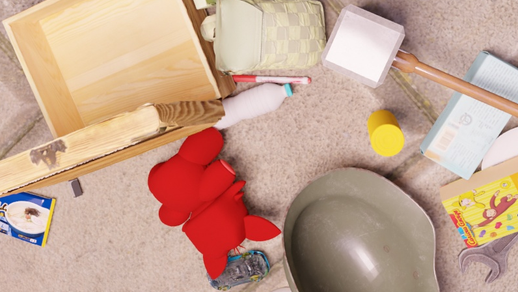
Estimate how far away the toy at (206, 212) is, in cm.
90.6
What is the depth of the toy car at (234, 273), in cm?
96.4
